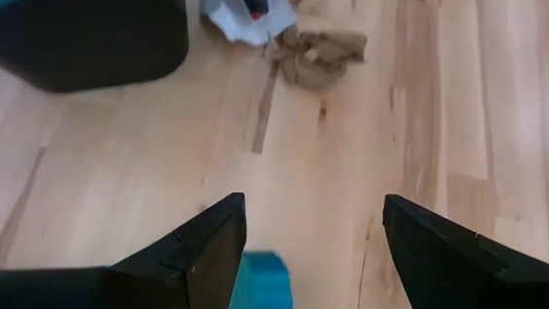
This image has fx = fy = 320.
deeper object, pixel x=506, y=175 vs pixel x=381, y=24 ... pixel x=381, y=24
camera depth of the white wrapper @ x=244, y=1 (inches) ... 12.4
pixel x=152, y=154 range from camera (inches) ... 10.8
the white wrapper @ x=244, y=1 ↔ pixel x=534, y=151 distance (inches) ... 13.3
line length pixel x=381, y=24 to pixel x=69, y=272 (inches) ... 14.8
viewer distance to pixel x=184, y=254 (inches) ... 2.6
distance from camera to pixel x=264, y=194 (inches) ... 10.7
